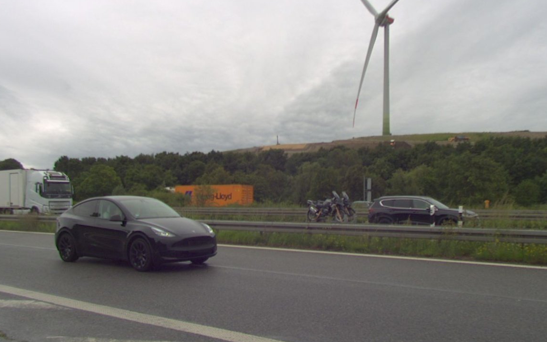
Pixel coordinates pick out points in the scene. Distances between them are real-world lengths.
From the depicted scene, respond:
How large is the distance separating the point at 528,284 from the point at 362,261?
12.0ft

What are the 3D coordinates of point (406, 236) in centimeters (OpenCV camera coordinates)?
(365, 176, 1306)

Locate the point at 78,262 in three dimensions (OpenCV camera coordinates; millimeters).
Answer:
(-4643, 2115, 11112)

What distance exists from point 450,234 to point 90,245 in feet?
29.3

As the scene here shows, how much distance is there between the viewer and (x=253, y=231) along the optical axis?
16034 mm

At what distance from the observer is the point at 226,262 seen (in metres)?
11.1

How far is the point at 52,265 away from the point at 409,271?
7922 millimetres

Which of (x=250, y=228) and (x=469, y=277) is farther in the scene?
(x=250, y=228)

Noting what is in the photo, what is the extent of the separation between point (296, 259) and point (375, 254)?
2211mm

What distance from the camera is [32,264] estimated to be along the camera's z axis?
35.1 ft

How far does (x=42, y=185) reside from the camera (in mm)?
39342

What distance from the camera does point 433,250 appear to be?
40.2 ft

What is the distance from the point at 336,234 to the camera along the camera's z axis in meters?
14.2

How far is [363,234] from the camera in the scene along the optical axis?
1430cm

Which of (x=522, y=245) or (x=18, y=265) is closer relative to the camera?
(x=18, y=265)

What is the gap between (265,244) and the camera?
15048 millimetres

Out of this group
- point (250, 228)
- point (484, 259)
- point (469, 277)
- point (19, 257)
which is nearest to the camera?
point (469, 277)

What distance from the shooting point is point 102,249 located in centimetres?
1091

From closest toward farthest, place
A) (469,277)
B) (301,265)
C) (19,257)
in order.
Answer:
(469,277)
(301,265)
(19,257)

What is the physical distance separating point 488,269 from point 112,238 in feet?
27.3

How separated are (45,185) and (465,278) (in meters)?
37.8

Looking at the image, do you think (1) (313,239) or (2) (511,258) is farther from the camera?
(1) (313,239)

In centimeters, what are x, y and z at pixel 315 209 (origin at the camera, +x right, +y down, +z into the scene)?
(217, 196, 2456)
